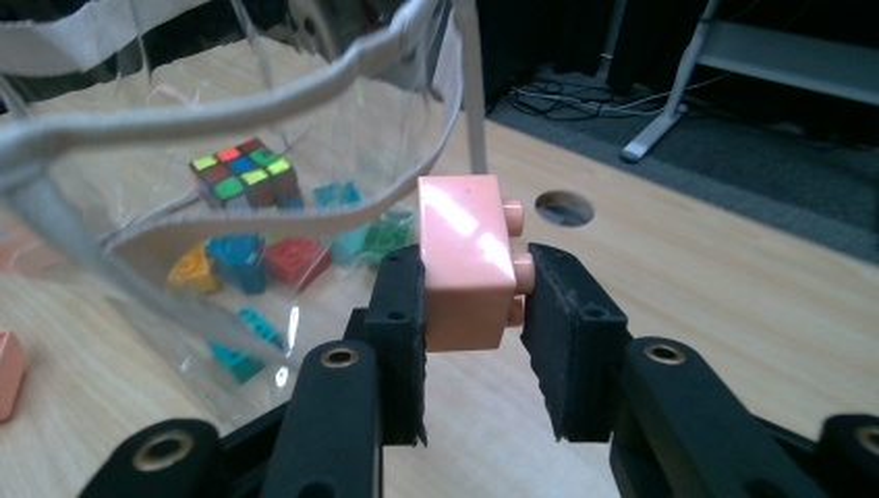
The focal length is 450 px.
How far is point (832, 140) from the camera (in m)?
1.710
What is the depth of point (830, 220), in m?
1.383
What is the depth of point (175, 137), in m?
0.107
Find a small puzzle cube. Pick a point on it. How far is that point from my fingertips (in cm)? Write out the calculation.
Where the fingertips would meet: pixel (474, 275), depth ≈ 11.2 cm
Small puzzle cube: pixel (245, 177), depth ≈ 30.9 cm
Forward = object depth − fingertip depth = 30.9 − 11.2 = 19.7 cm
Right of the fingertips ≈ -14.2 cm
Down from the fingertips ≈ -5.6 cm
Straight-line distance = √(forward² + right² + down²) = √(19.7² + (-14.2)² + (-5.6)²) = 24.9 cm
